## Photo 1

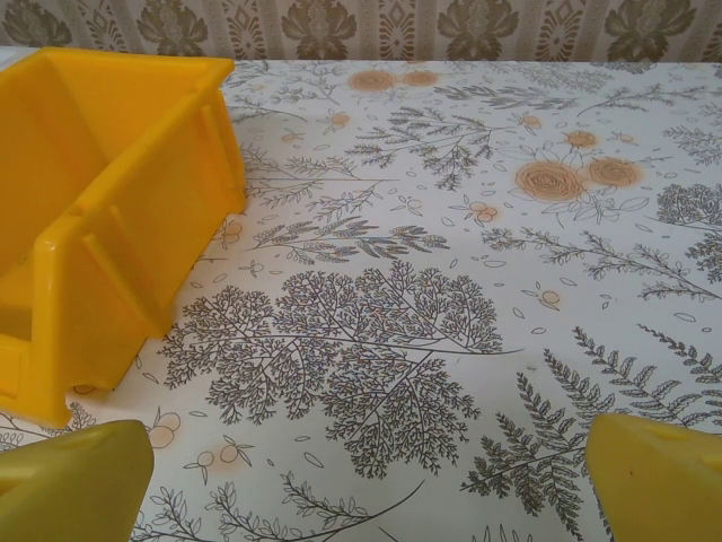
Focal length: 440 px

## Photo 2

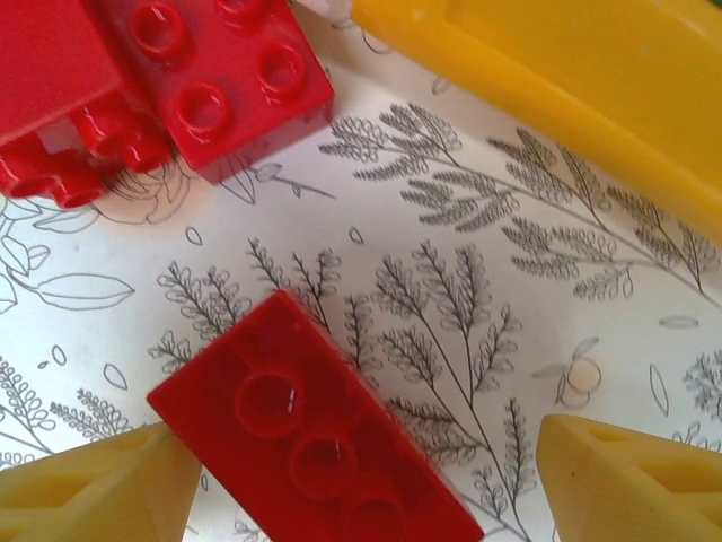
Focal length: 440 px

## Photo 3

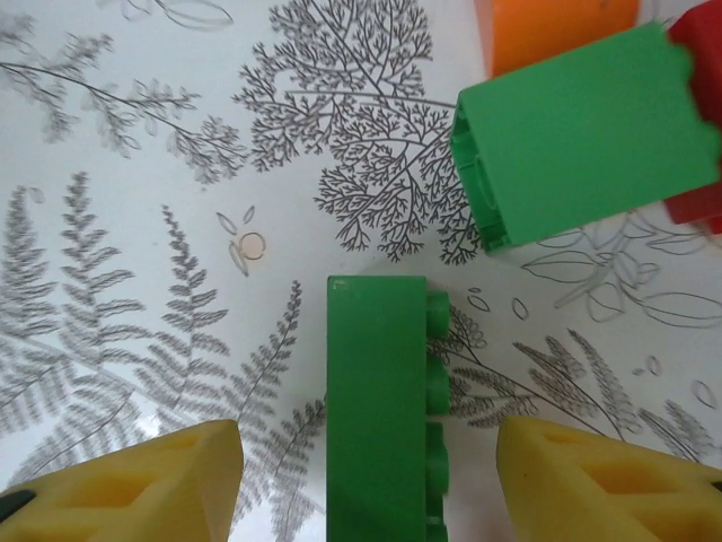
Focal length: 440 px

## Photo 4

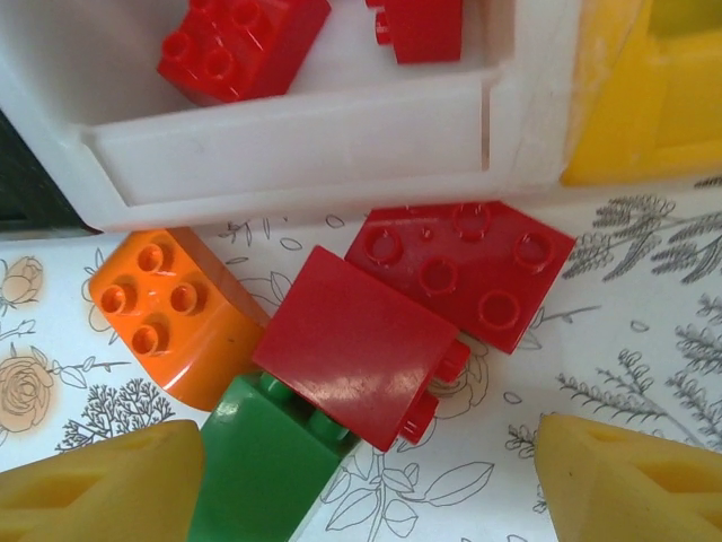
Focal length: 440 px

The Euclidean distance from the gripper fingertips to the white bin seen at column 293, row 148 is 6.6 cm.
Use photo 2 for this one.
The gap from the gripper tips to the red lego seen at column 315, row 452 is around 1.4 cm.
